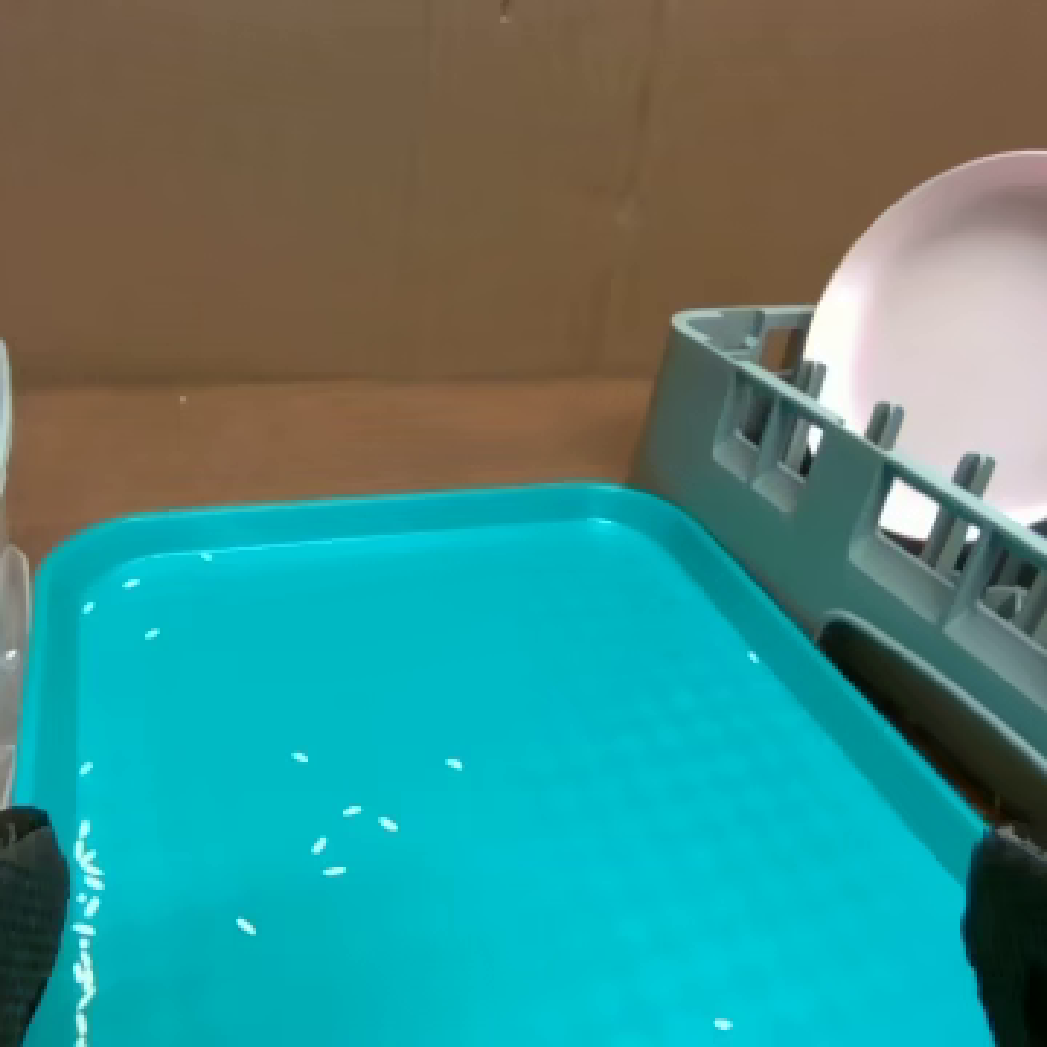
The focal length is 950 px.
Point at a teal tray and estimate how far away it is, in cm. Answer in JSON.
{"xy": [501, 667], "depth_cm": 38.2}
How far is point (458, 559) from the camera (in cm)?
44.4
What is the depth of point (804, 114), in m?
0.621
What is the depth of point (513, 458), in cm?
55.3
